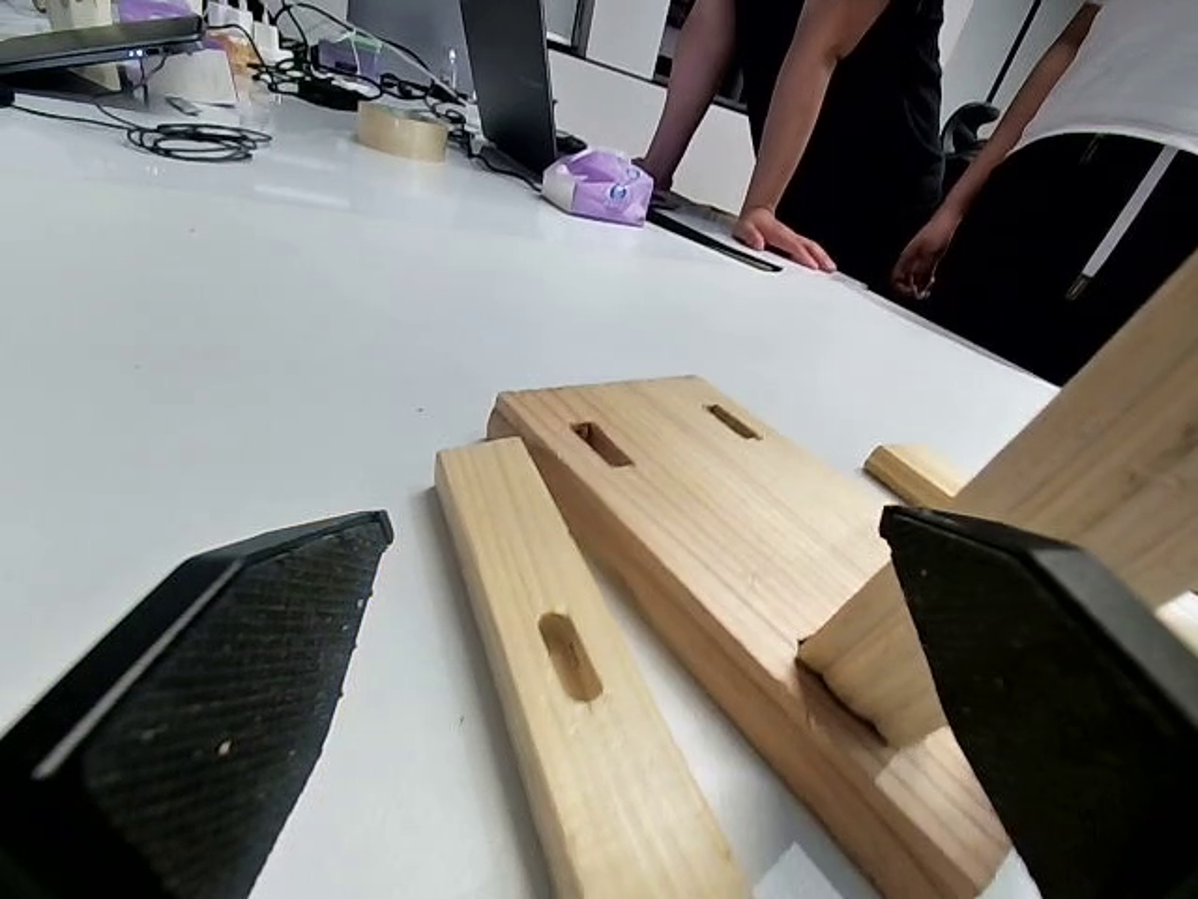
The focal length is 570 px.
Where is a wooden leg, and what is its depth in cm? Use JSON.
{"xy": [1099, 476], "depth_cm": 11.7}
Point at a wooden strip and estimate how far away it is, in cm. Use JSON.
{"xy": [626, 825], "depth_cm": 12.1}
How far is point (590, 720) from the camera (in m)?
0.138
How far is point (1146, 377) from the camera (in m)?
0.109
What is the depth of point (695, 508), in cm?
22.5
